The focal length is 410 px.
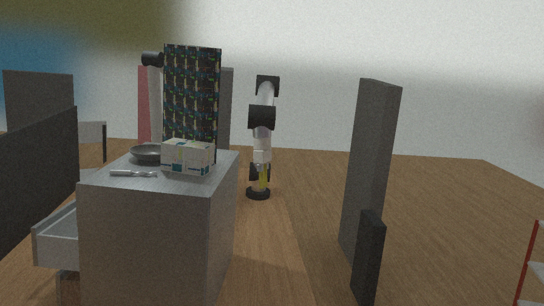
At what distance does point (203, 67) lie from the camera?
1054 mm

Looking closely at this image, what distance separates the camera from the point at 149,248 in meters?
0.955

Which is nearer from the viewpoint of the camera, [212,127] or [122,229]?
[122,229]

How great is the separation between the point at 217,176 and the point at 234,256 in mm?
448

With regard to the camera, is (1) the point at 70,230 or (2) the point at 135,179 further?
(1) the point at 70,230

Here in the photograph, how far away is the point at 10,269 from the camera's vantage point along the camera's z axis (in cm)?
121.7

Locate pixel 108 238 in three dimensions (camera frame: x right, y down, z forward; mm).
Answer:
(-382, 201, 957)

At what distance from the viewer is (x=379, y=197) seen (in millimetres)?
2716

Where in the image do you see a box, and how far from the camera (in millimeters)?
(187, 156), 1041 millimeters

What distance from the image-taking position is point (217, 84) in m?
1.096

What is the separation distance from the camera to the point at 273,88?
5.498ft

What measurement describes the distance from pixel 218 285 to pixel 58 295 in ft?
1.329

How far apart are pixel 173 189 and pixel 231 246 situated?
462 mm

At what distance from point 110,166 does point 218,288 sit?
44.8 cm

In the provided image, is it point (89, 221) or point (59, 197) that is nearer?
point (89, 221)

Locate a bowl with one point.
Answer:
(146,150)

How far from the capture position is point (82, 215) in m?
0.947

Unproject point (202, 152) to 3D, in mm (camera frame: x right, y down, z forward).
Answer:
(-175, -1, 1028)

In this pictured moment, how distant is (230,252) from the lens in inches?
52.66
